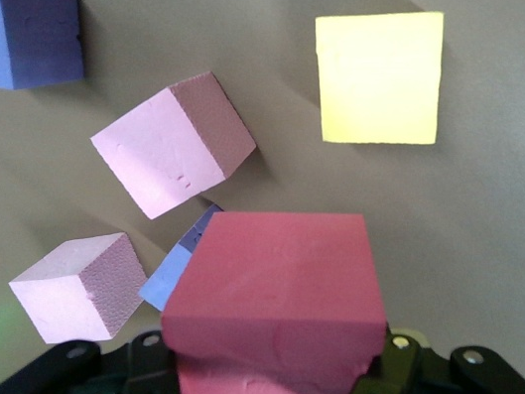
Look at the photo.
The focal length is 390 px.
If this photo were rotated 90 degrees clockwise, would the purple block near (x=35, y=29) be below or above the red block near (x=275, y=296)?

above

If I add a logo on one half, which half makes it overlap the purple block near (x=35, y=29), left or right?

left

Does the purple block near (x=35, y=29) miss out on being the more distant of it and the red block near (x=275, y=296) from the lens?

no

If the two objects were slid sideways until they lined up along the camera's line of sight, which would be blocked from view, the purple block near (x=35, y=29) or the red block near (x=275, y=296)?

the purple block

